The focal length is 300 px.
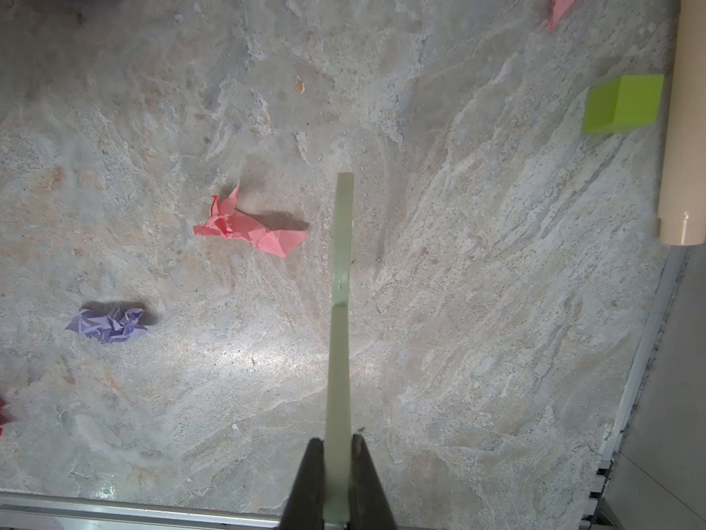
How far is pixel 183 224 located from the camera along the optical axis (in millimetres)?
256

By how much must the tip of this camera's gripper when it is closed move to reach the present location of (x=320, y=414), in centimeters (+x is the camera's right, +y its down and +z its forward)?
(-2.5, 8.6, 20.2)

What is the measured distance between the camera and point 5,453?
0.899ft

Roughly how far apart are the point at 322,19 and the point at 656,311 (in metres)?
0.379

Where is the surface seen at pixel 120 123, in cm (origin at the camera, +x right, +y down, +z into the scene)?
(-19.5, -11.0, 24.1)

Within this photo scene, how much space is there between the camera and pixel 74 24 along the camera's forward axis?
229 mm

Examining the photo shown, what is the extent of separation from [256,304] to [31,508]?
347 mm

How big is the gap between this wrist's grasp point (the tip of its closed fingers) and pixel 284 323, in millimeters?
195

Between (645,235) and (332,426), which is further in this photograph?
(645,235)

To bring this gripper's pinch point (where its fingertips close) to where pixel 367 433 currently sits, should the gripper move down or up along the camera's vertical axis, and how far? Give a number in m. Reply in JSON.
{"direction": "down", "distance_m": 0.107}

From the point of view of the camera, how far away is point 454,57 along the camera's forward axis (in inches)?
10.02

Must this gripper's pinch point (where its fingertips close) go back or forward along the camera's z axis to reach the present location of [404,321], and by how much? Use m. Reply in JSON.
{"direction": "forward", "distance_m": 0.194}

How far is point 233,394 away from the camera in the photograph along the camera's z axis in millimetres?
283

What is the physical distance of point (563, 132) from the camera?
0.884 feet

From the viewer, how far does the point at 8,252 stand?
0.811 feet

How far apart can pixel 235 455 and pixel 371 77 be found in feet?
1.172

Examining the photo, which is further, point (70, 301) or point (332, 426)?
point (70, 301)

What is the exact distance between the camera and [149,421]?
28.0 cm

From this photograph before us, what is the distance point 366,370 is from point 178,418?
198 mm

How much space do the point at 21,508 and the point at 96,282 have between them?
0.276 metres

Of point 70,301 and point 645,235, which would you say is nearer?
point 70,301

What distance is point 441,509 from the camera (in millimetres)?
319

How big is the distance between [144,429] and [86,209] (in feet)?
0.690

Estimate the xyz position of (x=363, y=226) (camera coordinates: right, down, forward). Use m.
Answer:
(0.008, -0.030, 0.268)

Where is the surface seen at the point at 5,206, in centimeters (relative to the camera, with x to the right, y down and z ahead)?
(-30.8, -5.0, 24.2)
